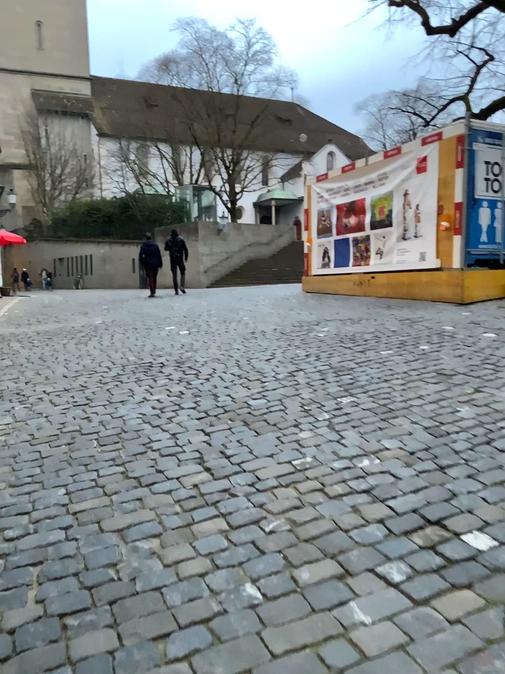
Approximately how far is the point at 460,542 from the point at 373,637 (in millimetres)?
698

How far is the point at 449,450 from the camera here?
126 inches

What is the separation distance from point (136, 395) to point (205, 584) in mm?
2735

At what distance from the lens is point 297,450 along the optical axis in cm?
333

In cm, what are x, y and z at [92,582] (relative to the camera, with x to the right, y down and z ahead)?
(-61, 96, 213)

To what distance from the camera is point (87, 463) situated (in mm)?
3271

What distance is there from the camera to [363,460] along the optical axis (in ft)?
10.3

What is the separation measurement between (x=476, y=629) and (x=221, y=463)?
5.47 ft

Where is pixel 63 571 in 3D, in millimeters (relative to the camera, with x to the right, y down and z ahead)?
(-743, 953, 2205)

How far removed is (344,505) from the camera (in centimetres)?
264

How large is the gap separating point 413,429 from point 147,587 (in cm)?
206

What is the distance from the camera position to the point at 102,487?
2.94m

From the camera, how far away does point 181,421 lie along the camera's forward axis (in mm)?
3979

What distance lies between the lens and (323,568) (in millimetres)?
2166

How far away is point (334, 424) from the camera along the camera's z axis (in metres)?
3.73

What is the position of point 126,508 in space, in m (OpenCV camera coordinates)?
(-0.60, 0.86, 2.69)

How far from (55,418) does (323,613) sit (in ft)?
9.30
